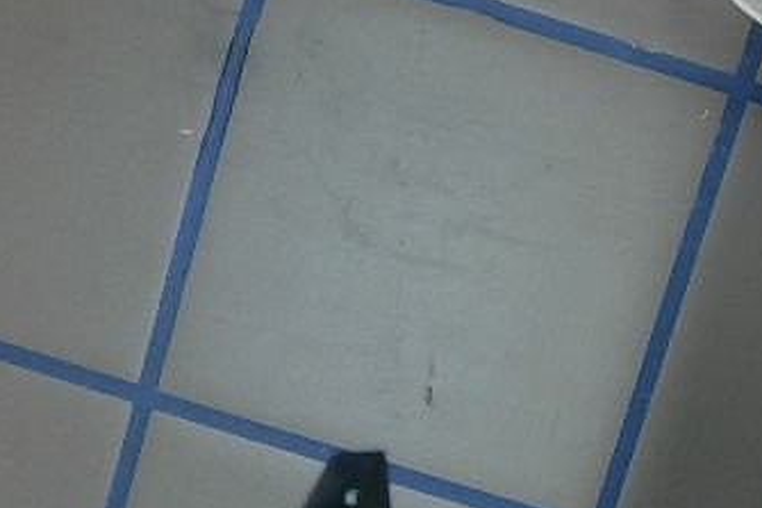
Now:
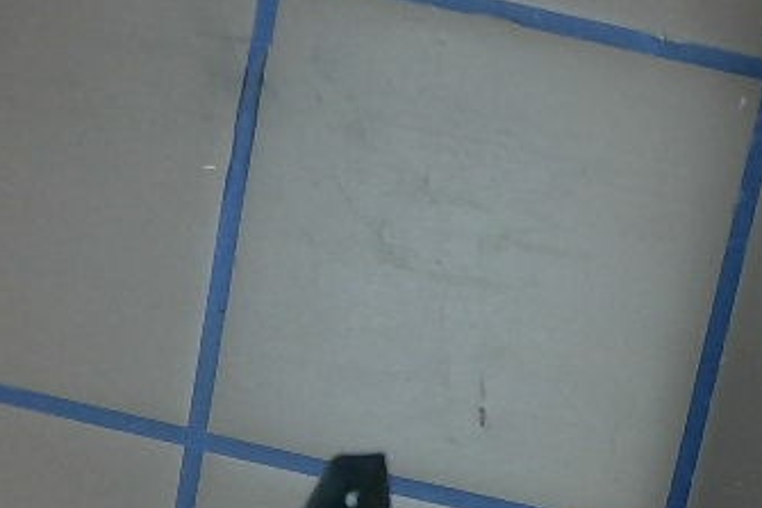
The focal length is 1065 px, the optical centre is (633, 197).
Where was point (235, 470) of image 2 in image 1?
[181, 430]
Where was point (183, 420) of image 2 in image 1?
[134, 377]
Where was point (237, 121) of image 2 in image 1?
[218, 90]
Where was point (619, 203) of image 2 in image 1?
[581, 200]
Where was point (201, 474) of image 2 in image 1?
[146, 432]
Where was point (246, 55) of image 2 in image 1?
[234, 28]
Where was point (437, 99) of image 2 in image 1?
[415, 85]
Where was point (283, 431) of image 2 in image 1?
[233, 396]
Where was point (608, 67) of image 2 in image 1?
[581, 69]
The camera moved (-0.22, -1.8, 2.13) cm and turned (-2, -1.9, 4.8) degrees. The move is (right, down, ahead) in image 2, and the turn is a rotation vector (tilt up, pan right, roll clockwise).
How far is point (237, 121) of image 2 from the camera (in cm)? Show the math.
Same point in image 1: (218, 90)
Lens distortion: small
Without the rotation = (218, 90) rotated by (2, 1.9, -4.8) degrees = (248, 87)
Parallax in y = 87 - 121 = -34 px
Pixels from centre = 87 - 197 = -110 px
Depth = (focal length * move down - pixels from centre * move ahead) / parallax = (1065 * (-1.8) - (-110) * 2.13) / (-34) = (-1917 - (-234.3)) / (-34) = -1682.7 / (-34) = 49.5 cm
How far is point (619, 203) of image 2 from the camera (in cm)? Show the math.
Same point in image 1: (581, 200)
Lens distortion: small
Without the rotation = (581, 200) rotated by (2, 1.9, -4.8) degrees = (615, 166)
Parallax in y = 166 - 203 = -37 px
Pixels from centre = 166 - 197 = -31 px
Depth = (focal length * move down - pixels from centre * move ahead) / parallax = (1065 * (-1.8) - (-31) * 2.13) / (-37) = (-1917 - (-66.03)) / (-37) = -1850.97 / (-37) = 50.0 cm
